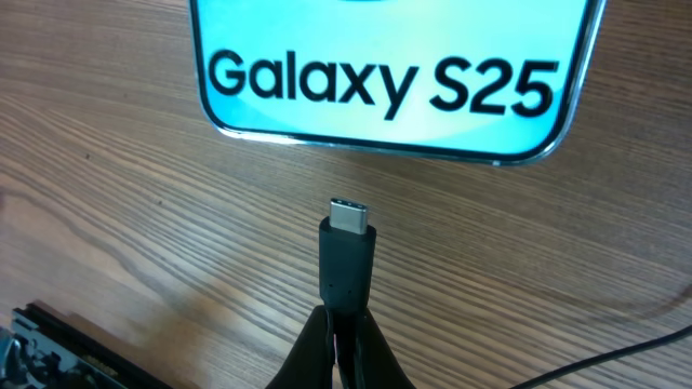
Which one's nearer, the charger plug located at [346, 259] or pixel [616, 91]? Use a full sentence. Comparing the charger plug located at [346, 259] with pixel [616, 91], the nearer to the camera is the charger plug located at [346, 259].
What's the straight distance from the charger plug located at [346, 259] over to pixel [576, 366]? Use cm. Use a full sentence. The charger plug located at [346, 259] and pixel [576, 366] are 22.8 cm apart.
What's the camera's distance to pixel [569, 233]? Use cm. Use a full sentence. Pixel [569, 233] appears at a camera distance of 21.7 cm.
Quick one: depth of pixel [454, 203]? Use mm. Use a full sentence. The depth of pixel [454, 203] is 238 mm.
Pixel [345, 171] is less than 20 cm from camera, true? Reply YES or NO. NO.
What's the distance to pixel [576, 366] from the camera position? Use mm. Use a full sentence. From the viewpoint of this photo, pixel [576, 366] is 224 mm away.
